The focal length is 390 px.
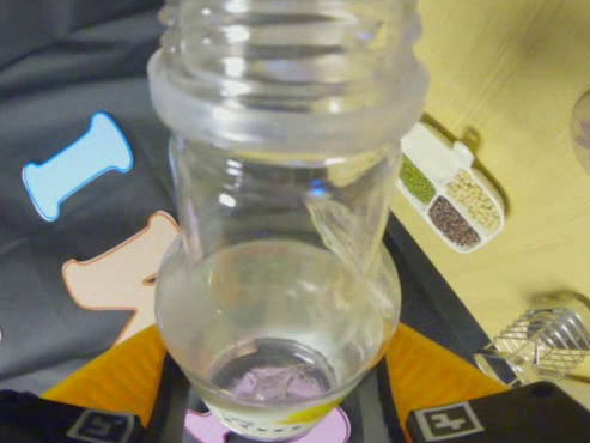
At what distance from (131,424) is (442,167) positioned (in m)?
0.40

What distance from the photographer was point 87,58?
810mm

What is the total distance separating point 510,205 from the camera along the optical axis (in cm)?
37.2

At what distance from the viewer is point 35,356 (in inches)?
27.59

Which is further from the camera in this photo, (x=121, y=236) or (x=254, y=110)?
(x=121, y=236)

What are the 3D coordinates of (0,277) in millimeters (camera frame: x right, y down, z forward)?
(-687, 185, 733)

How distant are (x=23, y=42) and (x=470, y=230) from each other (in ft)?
3.66

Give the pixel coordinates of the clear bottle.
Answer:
[286, 196]

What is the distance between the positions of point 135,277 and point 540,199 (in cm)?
69.1

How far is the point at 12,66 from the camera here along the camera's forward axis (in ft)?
2.56

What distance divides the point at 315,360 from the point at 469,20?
0.29 metres

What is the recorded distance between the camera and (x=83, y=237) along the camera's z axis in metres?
0.74

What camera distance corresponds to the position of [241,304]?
0.302ft

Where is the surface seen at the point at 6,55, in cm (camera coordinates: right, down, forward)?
(-78.3, -47.8, 75.4)

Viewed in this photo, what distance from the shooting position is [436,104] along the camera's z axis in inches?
14.82

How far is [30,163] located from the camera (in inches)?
30.58

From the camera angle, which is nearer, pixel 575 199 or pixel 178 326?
pixel 178 326

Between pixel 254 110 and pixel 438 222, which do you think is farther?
pixel 438 222
